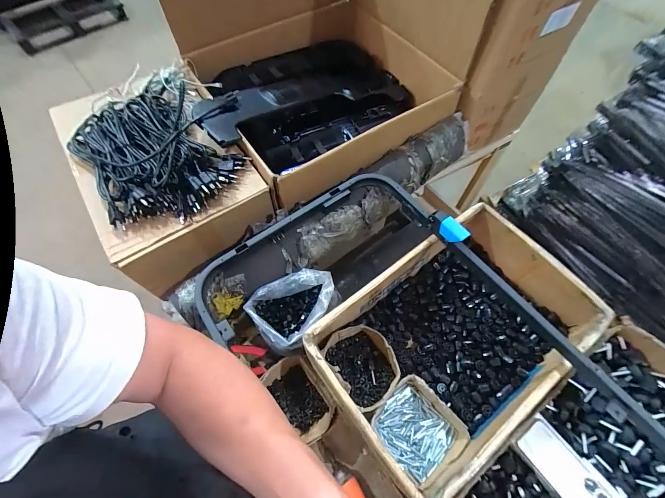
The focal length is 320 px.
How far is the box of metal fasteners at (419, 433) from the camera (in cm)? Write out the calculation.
Edges: (387, 398), (449, 464)
Real span ≈ 18.1 cm
Apparent span = √((449 - 387)² + (464 - 398)²) = 91 px
Depth = focal length · real span / apparent span = 320 · 18.1 / 91 = 63.6 cm
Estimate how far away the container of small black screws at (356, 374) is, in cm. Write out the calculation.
Edges: (334, 332), (382, 402)
Real span ≈ 18.7 cm
Apparent span = √((382 - 334)² + (402 - 332)²) = 85 px
Depth = focal length · real span / apparent span = 320 · 18.7 / 85 = 70.4 cm
